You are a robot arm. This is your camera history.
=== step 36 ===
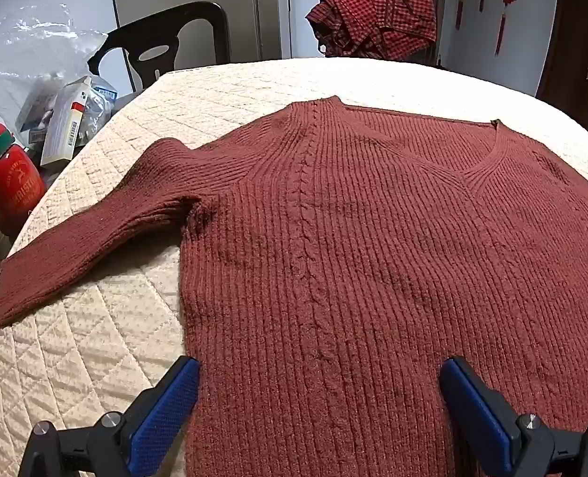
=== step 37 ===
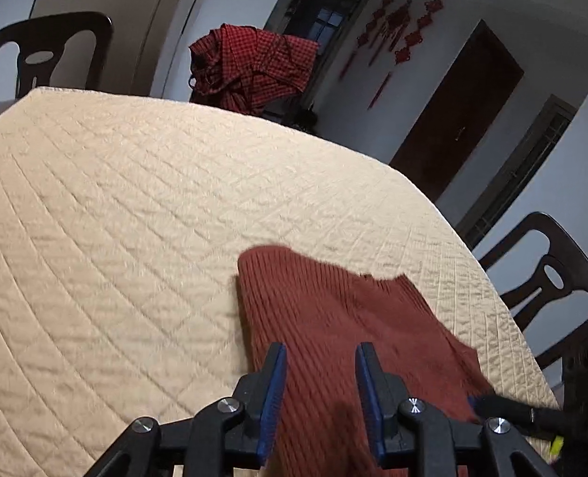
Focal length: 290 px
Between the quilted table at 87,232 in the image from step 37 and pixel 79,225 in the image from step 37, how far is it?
0.012 meters
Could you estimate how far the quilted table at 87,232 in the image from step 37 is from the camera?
0.191 meters
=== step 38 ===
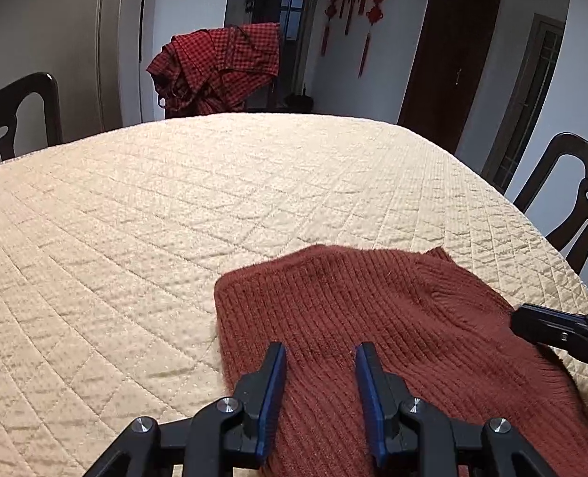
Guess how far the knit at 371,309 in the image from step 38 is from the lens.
0.139 meters
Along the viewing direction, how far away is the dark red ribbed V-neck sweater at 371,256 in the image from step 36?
0.135 meters
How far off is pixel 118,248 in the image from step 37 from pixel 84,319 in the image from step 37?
0.067 meters
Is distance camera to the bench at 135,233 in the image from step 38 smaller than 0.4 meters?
Yes
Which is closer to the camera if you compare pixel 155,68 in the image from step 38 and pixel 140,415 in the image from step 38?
Pixel 140,415 in the image from step 38
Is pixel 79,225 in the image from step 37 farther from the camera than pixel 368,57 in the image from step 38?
No
